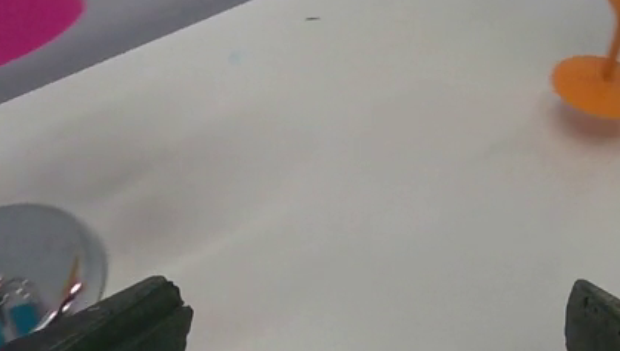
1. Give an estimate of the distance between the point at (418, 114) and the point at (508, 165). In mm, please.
about 90 mm
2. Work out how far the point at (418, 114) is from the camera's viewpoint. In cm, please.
about 51.8 cm
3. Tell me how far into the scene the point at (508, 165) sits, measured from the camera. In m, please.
about 0.463 m
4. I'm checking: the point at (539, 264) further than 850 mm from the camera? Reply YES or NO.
NO
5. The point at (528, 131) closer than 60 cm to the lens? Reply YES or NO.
YES
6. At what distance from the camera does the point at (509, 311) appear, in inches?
about 15.1 in
